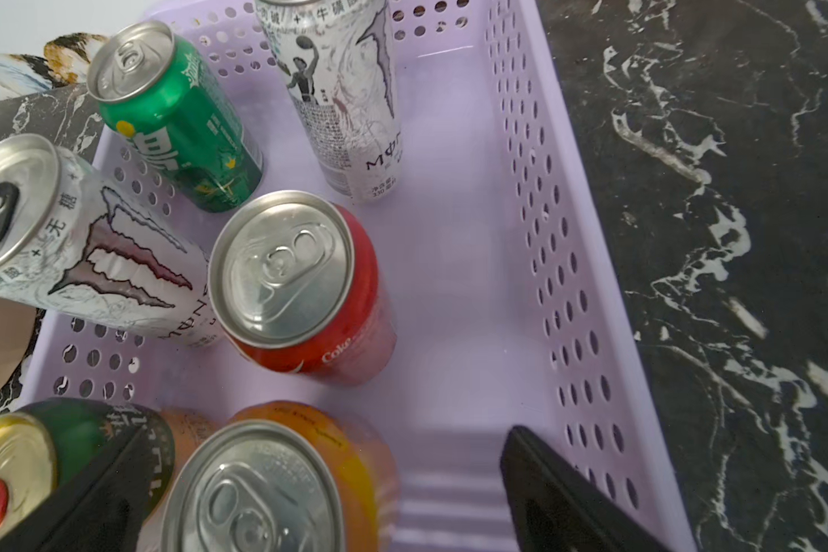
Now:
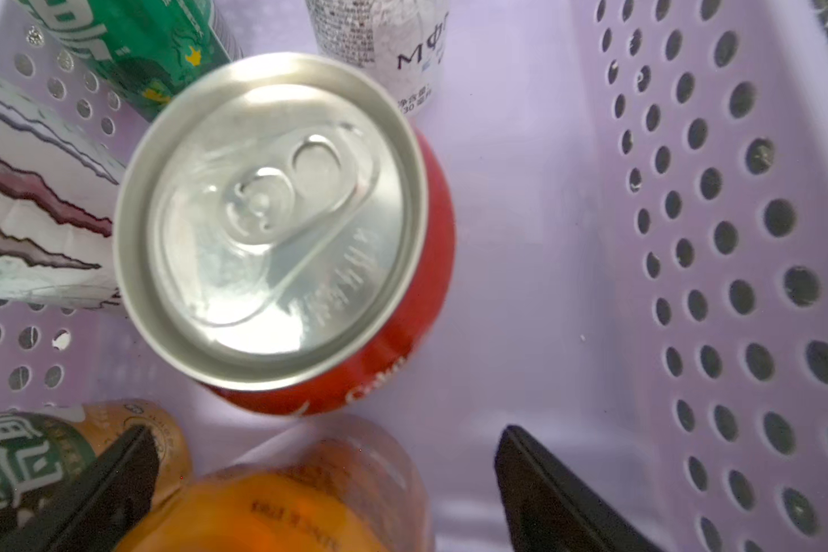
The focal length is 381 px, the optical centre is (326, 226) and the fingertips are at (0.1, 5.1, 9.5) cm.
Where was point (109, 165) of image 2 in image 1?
[181, 241]
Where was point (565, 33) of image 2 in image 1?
[490, 133]
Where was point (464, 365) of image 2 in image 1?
[420, 374]
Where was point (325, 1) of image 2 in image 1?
[316, 135]
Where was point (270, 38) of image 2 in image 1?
[282, 131]
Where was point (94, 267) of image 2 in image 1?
[172, 306]
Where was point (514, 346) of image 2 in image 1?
[455, 359]
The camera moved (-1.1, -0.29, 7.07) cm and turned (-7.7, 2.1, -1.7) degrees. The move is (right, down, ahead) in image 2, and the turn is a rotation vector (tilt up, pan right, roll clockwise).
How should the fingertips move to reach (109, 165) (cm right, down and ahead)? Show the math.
Same point in image 1: (181, 241)
Lens distortion: small
With the camera's turn undone = (181, 241) rotated by (7.7, -2.1, 1.7) degrees = (164, 185)
Shift in x = 164 - 109 = 55 px
Pixels from centre = 164 - 326 = -162 px
Depth = (focal length × move right - pixels from centre × move ahead) / shift = (381 × (-1.1) - (-162) × 7.07) / 55 = (-419.1 - (-1145.34)) / 55 = 726.24 / 55 = 13.2 cm
Right of the camera = (x - centre x) × depth / focal length = (109 - 326) × 13.2 / 381 = -7.5 cm
Down from the camera = (y - centre y) × depth / focal length = (165 - 226) × 13.2 / 381 = -2.1 cm
From the fingertips = (right, down, depth) - fingertips = (-7.5, -2.1, 13.2) - (0.1, 5.1, 9.5) = (-7.6, -7.2, 3.7) cm
Between the fingers? no
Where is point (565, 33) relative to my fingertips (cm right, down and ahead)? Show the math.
Same point in image 1: (490, 133)
Lens distortion: small
With the camera's turn undone = (490, 133) rotated by (7.7, -2.1, 1.7) degrees = (484, 83)
Shift in x = 484 - 565 = -81 px
Pixels from centre = 484 - 326 = 158 px
Depth = (focal length × move right - pixels from centre × move ahead) / shift = (381 × (-1.1) - 158 × 7.07) / (-81) = (-419.1 - 1117.06) / (-81) = -1536.16 / (-81) = 19.0 cm
Right of the camera ≈ 12.0 cm
Down from the camera ≈ -9.0 cm
From the fingertips = (right, down, depth) - fingertips = (12.0, -9.0, 19.0) - (0.1, 5.1, 9.5) = (11.9, -14.1, 9.5) cm
Between the fingers? no
